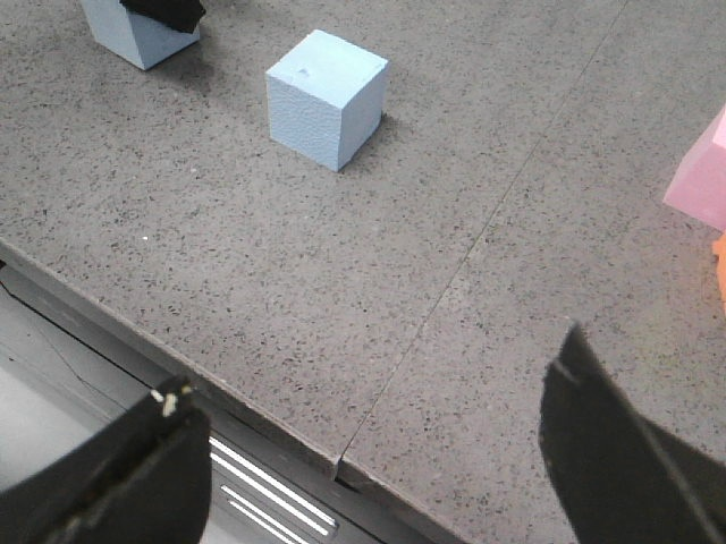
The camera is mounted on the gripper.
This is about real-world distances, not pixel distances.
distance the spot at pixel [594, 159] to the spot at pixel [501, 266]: 138 mm
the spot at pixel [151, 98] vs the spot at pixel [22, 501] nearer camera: the spot at pixel [22, 501]
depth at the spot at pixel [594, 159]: 436 mm
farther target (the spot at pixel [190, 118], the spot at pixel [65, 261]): the spot at pixel [190, 118]
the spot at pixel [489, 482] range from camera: 290 mm
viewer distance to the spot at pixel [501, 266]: 369 mm
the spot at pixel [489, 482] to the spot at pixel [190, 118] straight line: 320 mm
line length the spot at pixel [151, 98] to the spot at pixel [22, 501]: 404 mm
